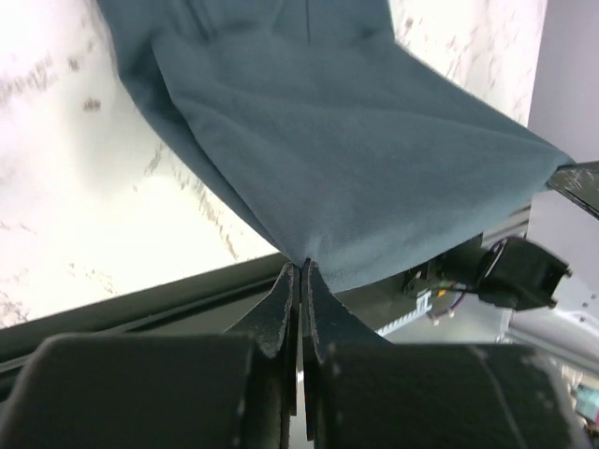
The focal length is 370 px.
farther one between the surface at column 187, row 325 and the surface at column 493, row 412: surface at column 187, row 325
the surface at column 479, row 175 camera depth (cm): 23.0
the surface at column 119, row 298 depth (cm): 28.1
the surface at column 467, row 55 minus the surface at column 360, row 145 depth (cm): 25.2
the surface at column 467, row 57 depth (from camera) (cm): 49.0
